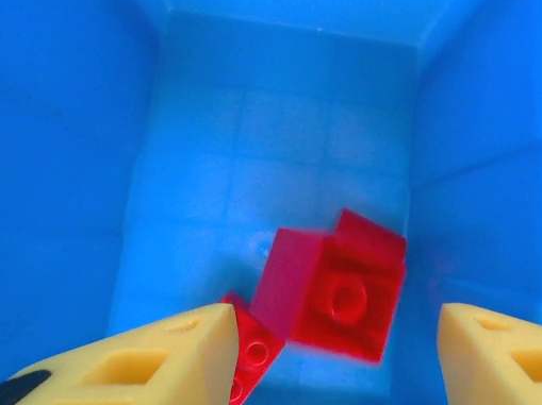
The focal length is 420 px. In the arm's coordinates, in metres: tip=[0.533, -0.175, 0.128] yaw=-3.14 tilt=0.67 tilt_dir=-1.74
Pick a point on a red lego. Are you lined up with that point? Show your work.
Red lego: at (261, 347)
Going straight down, the gripper lands at: (306, 291)
Error right in the picture ~ -0.019 m
Error up in the picture ~ -0.019 m
Picture right, in the arm's axes = (cos(yaw), sin(yaw)) = (cos(-3.14), sin(-3.14)) = (-1.000, -0.002)
Picture up, in the arm's axes = (-sin(yaw), cos(yaw)) = (0.002, -1.000)
Move = error right * picture right + error up * picture up = -0.019 * (-1.000, -0.002) + (-0.019) * (0.002, -1.000) = (0.019, 0.019) m
Target = tip + move = (0.533, -0.175) + (0.019, 0.019) = (0.552, -0.156) m
Distance to move = sqrt(0.019**2 + 0.019**2) = 0.027 m
Lined up (within 0.02 m)? 0.027 >= 0.02, so no
